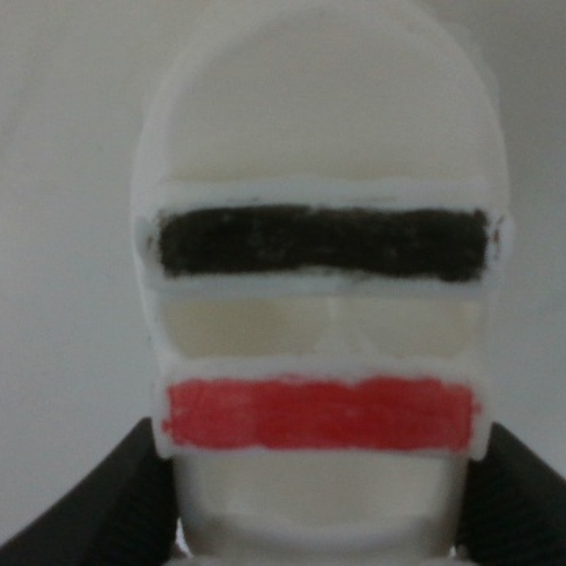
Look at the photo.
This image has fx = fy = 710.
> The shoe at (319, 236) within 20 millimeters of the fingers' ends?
no
